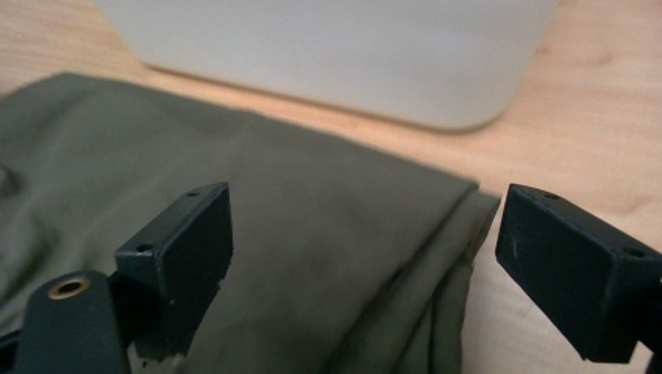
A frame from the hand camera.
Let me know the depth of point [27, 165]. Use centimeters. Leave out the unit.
18.2
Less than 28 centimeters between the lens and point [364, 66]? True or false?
true
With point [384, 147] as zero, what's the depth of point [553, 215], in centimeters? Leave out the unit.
-10.2
